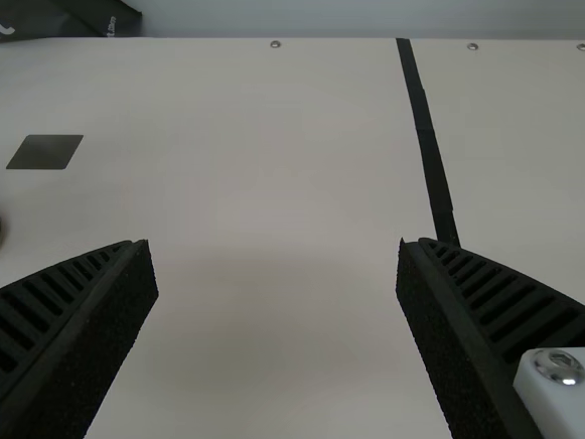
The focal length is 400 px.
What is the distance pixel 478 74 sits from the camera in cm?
46.7

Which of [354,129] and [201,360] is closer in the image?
[201,360]

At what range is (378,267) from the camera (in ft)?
1.002

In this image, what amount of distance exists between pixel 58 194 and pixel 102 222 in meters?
0.054

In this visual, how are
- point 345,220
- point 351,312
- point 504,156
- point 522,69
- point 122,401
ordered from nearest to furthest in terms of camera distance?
point 122,401 < point 351,312 < point 345,220 < point 504,156 < point 522,69

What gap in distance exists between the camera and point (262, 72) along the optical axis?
0.462 metres

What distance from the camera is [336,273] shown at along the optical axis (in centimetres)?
30.2

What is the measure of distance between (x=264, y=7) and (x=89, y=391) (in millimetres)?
536

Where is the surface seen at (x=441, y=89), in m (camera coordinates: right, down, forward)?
(0.171, -0.150, 0.449)

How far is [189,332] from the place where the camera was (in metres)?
0.273

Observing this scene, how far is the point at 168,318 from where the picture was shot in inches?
10.96

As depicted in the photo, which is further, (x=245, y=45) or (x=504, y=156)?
(x=245, y=45)

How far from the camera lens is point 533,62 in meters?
0.485

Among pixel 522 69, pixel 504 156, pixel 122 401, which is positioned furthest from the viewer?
pixel 522 69

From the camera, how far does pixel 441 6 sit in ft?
1.707

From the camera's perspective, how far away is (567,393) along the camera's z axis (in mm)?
65

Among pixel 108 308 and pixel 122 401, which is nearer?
pixel 108 308

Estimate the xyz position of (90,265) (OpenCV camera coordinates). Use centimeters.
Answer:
(-5.5, 1.3, 10.9)

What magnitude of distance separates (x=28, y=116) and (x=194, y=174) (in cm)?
19.7

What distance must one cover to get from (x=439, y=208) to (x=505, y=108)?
180 millimetres

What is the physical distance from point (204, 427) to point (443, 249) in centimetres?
19.2

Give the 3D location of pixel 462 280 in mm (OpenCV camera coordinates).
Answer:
(47, 17, 108)

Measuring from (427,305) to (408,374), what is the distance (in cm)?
17.8
